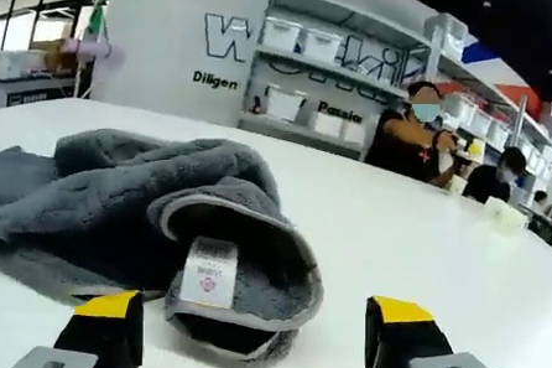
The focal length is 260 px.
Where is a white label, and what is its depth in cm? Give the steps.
Position in the image: (211, 267)
Edges: (184, 267), (235, 277)
Span in the image = √((235 - 184)² + (277 - 267)²) = 52 px
Real span ≈ 3.2 cm
Depth = focal length · real span / span in the image = 260 · 3.2 / 52 = 16.0 cm
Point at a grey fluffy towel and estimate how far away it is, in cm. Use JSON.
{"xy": [105, 216], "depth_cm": 17.1}
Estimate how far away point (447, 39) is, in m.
1.630
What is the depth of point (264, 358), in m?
0.146
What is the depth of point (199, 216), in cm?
17.5
